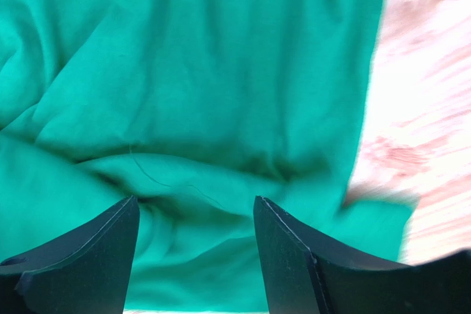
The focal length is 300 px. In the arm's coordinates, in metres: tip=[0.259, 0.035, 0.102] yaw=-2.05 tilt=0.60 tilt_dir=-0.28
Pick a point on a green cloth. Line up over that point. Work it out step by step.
Green cloth: at (178, 102)
Spot straight below the gripper: (212, 156)
Gap right in the image ≈ -0.025 m
Gap up in the image ≈ 0.041 m
Image right, in the arm's axes = (cos(yaw), sin(yaw)) = (cos(-2.05), sin(-2.05)) = (-0.461, -0.887)
Image up, in the arm's axes = (-sin(yaw), cos(yaw)) = (0.887, -0.461)
Move = gap right × image right + gap up × image up = -0.025 × (-0.461, -0.887) + 0.041 × (0.887, -0.461) = (0.048, 0.003) m
Target = tip + move = (0.259, 0.035) + (0.048, 0.003) = (0.307, 0.038) m
Distance to move = √(0.048² + 0.003²) = 0.048 m
Lined up to begin with (within 0.02 m)? 0.048 ≥ 0.02, so no
